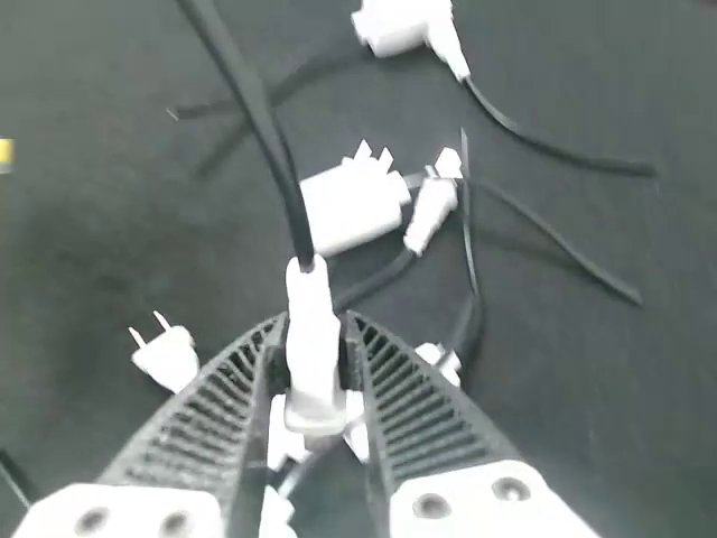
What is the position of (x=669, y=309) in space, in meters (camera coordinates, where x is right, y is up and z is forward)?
(0.151, -0.023, 0.244)

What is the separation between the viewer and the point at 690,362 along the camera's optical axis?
0.232m

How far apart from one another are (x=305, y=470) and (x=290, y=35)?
25.9 centimetres

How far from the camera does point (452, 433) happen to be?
9.0cm

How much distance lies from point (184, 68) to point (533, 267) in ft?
0.767

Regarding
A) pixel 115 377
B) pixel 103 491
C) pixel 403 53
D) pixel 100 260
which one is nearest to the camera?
pixel 103 491

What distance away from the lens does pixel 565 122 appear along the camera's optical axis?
0.974 feet

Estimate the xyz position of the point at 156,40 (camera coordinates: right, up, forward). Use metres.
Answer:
(-0.123, 0.139, 0.321)

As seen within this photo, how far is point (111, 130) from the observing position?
28.8 centimetres

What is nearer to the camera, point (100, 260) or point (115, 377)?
point (115, 377)

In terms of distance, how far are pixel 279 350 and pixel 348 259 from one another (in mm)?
140

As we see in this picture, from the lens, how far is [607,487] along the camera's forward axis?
0.207 m

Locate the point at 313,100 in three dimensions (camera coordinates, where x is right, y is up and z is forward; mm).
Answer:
(-23, 95, 301)

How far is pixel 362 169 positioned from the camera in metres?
0.250

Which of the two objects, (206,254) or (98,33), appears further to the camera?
(98,33)

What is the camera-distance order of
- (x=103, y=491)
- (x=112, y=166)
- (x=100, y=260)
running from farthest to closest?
(x=112, y=166) → (x=100, y=260) → (x=103, y=491)

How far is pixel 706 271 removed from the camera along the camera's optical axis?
0.832 feet

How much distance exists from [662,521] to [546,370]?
0.071 meters

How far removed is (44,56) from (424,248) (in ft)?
0.860

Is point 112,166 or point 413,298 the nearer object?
point 413,298

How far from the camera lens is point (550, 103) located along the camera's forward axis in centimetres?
30.3

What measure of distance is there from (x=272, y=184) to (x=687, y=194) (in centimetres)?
22.3

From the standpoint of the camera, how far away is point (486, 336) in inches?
9.28
